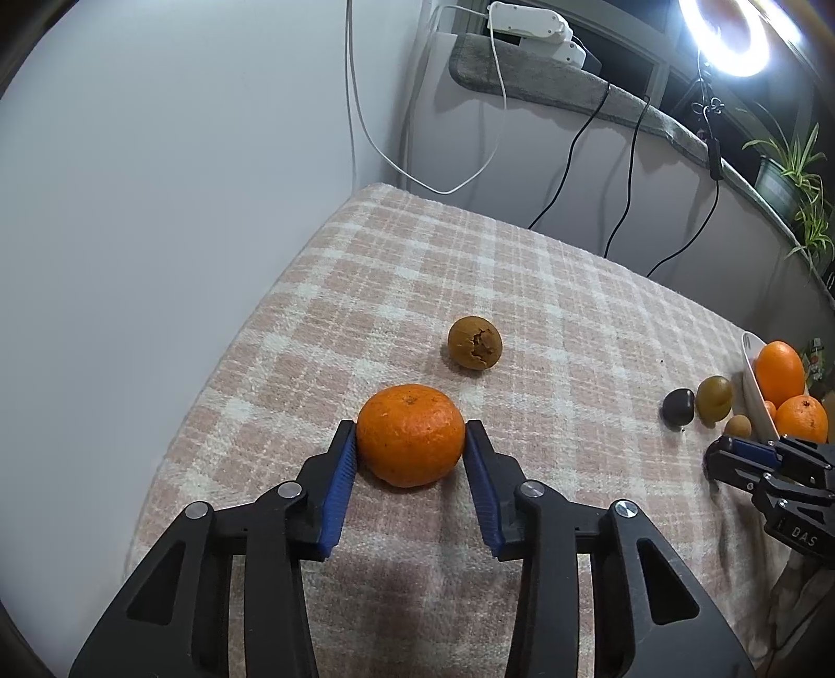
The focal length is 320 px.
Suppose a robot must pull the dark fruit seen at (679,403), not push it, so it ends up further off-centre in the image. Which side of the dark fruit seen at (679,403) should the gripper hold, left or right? right
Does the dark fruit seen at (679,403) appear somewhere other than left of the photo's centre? yes
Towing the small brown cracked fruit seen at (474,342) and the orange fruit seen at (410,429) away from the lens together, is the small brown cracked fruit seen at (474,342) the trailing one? no
